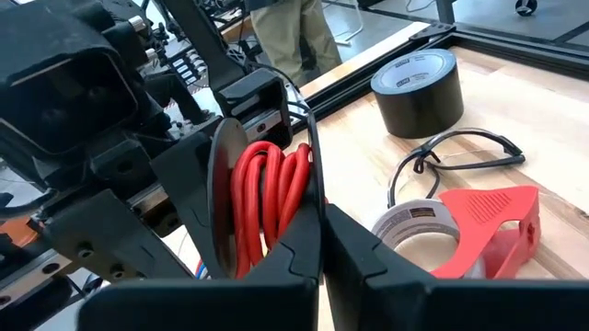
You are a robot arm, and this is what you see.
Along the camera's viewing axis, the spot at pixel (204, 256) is 0.117 meters out.
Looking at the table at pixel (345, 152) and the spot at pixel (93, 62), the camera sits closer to the spot at pixel (93, 62).
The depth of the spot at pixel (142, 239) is 0.125 meters.
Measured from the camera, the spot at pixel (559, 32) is 1.604 meters away.
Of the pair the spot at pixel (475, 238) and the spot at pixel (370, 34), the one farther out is the spot at pixel (370, 34).
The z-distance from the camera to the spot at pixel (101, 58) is 0.115 meters.
